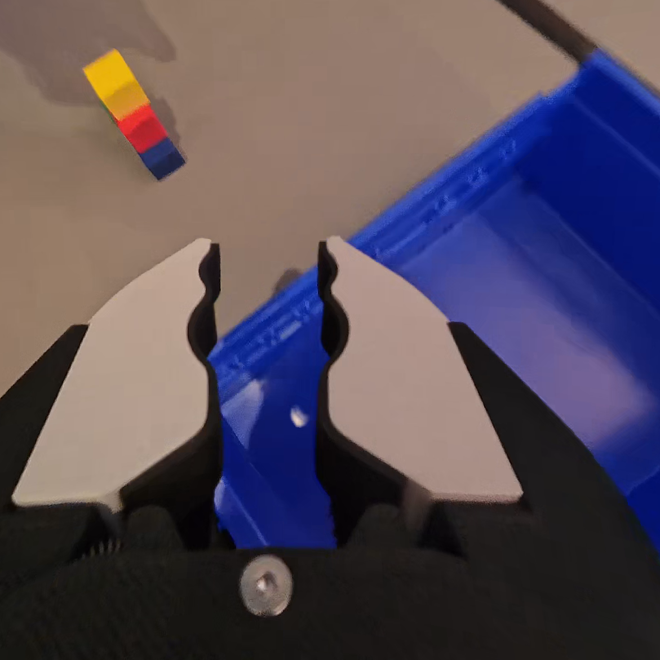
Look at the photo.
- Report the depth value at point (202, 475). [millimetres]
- 76 millimetres
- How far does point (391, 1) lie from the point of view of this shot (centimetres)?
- 33.3 centimetres
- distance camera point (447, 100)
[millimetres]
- 327 millimetres
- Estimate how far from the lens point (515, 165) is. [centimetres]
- 29.6 centimetres
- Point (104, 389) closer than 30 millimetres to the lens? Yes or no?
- no
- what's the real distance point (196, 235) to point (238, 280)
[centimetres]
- 4.7 centimetres
